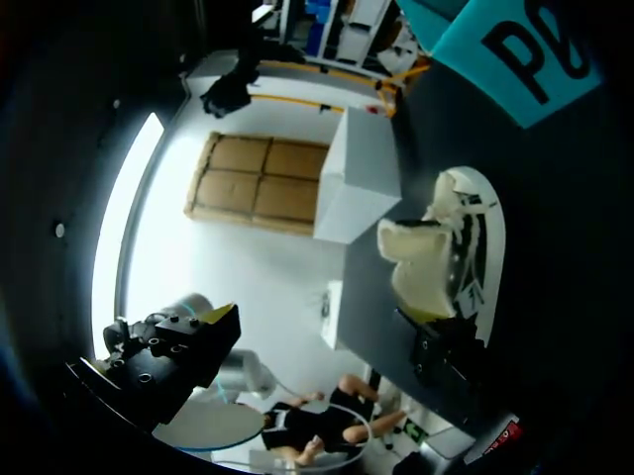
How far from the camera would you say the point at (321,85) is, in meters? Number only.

1.75

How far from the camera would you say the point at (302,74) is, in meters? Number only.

1.75

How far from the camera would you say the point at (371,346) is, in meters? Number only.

0.45

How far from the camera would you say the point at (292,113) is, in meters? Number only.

1.90

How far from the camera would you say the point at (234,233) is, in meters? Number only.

1.58

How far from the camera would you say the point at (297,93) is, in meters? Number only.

1.87

